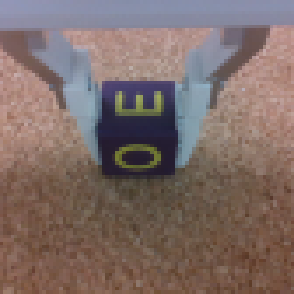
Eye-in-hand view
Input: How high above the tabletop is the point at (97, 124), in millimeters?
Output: It's 30mm up.
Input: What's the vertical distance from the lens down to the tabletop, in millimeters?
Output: It's 153mm up.
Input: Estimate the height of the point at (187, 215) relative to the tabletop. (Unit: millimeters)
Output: Its height is 0mm.
